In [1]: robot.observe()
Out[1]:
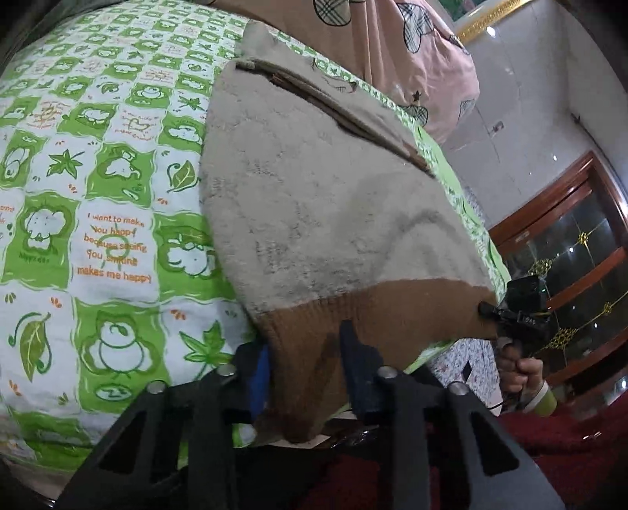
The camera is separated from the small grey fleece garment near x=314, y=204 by 0.17 m.
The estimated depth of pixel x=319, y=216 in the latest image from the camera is 0.17 m.
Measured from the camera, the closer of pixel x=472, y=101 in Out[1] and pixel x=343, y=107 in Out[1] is pixel x=343, y=107 in Out[1].
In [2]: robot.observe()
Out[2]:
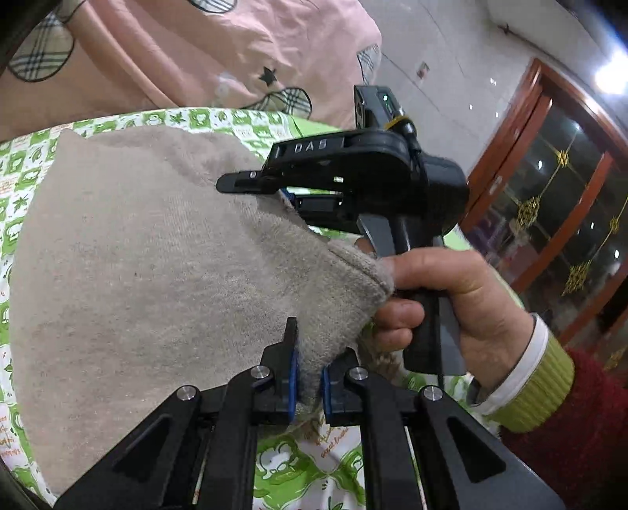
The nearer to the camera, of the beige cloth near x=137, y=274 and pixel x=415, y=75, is the beige cloth near x=137, y=274.
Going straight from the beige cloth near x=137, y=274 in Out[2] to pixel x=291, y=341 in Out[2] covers 0.11 m.
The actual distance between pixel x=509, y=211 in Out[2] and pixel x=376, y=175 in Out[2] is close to 2.45 m.
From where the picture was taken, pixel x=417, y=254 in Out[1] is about 0.23 m away.
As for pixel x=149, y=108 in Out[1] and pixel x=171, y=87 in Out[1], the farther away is pixel x=171, y=87 in Out[1].
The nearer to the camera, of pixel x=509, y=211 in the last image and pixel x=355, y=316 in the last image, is pixel x=355, y=316 in the last image.
